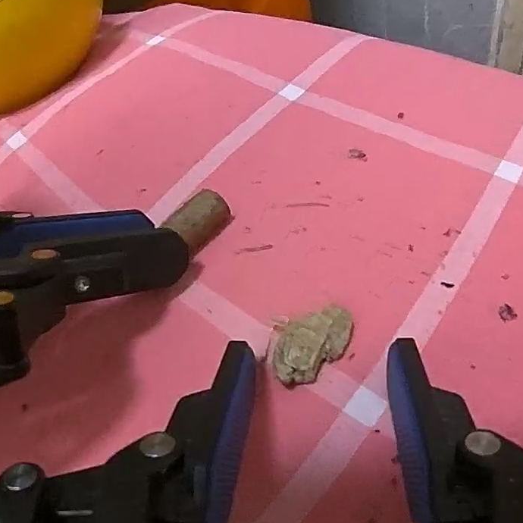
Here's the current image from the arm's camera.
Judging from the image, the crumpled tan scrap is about 1.0 inches long.
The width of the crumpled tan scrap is 0.7 inches.
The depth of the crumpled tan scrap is 4.9 inches.
